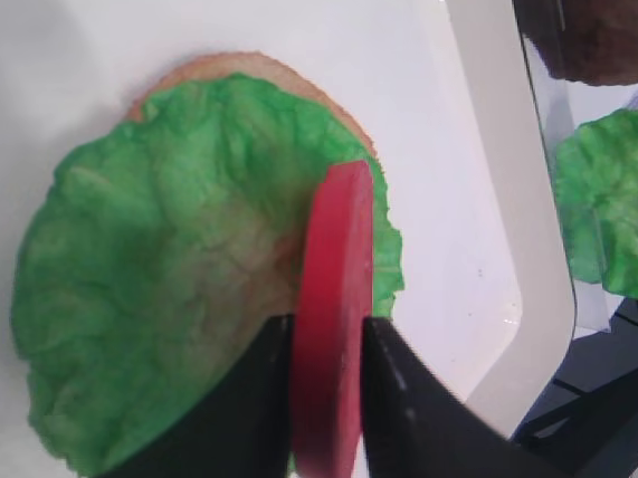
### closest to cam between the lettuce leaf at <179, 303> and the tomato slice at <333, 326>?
The tomato slice.

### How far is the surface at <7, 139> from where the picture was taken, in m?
0.128 metres.

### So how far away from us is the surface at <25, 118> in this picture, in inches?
5.1 inches.

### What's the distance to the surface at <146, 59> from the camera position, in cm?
14.6 centimetres.

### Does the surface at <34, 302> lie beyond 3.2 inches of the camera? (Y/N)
Y.

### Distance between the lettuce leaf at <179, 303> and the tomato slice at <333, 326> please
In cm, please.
5.7 centimetres.

